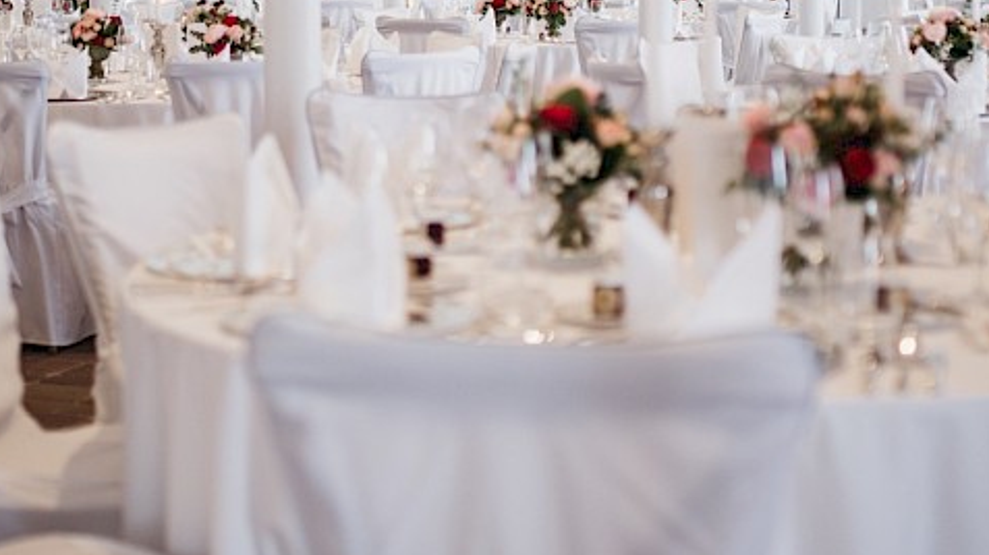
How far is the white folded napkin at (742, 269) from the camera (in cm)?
245.9
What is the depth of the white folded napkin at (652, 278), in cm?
261.7
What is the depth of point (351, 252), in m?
2.752
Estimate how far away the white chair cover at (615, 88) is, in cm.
724.6
